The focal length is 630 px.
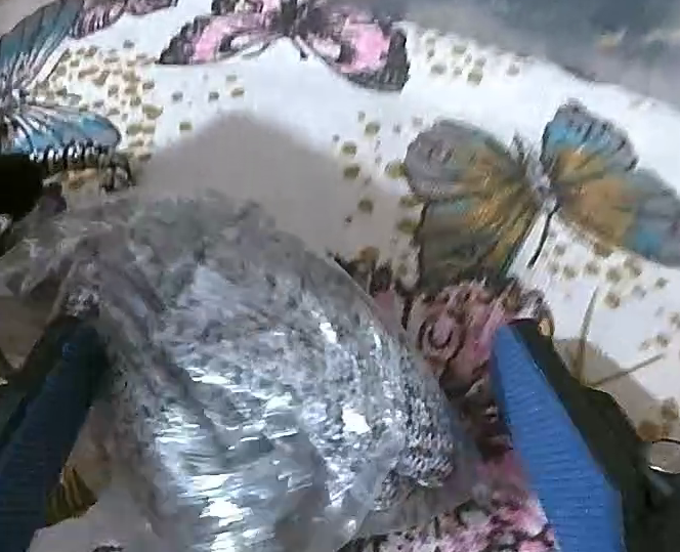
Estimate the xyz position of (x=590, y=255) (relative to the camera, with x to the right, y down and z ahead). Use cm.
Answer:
(5.7, -0.3, 13.6)

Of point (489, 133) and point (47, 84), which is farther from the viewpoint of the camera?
point (47, 84)

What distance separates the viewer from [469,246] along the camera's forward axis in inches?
5.58

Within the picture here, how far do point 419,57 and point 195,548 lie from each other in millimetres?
143

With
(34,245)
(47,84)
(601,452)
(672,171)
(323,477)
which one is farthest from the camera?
(47,84)

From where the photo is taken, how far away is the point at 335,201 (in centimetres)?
15.2

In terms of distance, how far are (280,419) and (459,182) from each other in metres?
0.078

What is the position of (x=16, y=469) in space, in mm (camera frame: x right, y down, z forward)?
(-43, 28, 76)

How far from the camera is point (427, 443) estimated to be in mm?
103

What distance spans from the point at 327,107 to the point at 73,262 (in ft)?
0.279

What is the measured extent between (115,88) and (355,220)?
3.66 inches

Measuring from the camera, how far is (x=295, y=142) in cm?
16.4

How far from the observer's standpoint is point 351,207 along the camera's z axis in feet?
0.496

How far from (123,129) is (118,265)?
0.247 ft

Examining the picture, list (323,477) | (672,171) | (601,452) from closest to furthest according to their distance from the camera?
(601,452)
(323,477)
(672,171)

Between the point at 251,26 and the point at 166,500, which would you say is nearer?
the point at 166,500

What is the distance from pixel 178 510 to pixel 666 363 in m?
0.100

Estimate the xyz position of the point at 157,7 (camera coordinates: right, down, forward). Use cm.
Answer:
(-6.5, -9.4, 20.2)

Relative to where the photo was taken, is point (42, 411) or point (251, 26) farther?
point (251, 26)

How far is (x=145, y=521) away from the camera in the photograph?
111mm

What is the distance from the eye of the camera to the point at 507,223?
0.144 metres

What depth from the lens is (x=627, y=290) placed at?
0.429 ft

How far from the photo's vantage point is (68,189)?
162mm
